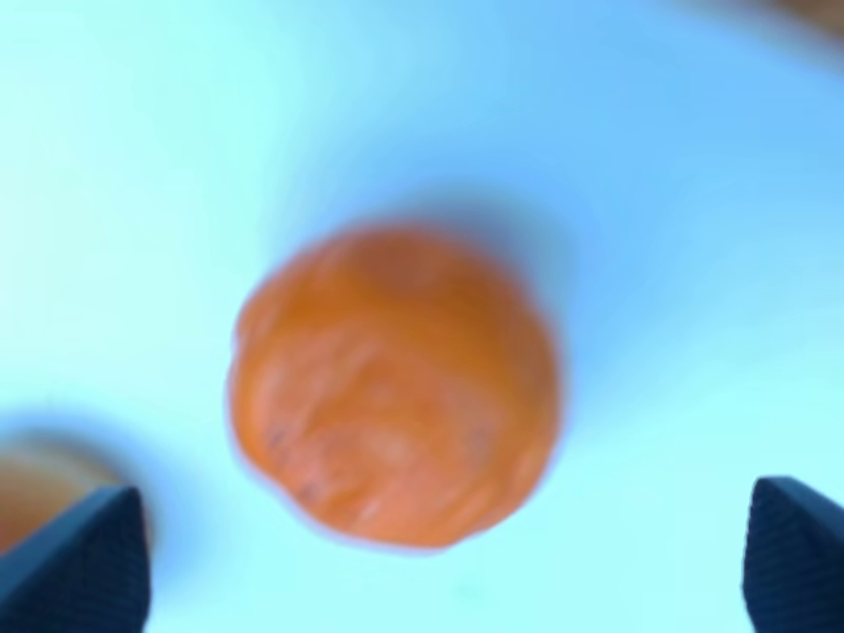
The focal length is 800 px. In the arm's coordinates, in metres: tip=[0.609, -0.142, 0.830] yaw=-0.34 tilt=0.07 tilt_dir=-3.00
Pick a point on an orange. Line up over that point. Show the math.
Orange: at (396, 416)
Spot straight below the gripper: (444, 335)
Error right in the image ≈ -0.010 m
Error up in the image ≈ -0.017 m
Image right, in the arm's axes = (cos(yaw), sin(yaw)) = (cos(-0.34), sin(-0.34)) = (0.943, -0.333)
Image up, in the arm's axes = (-sin(yaw), cos(yaw)) = (0.333, 0.943)
Move = error right × image right + error up × image up = -0.010 × (0.943, -0.333) + (-0.017) × (0.333, 0.943) = (-0.015, -0.013) m
New position = tip + move = (0.609, -0.142) + (-0.015, -0.013) = (0.594, -0.155) m
Distance to move = √((-0.015)² + (-0.013)²) = 0.01985 m
Lined up before moving (within 0.02 m)? 0.01985 < 0.02, so yes
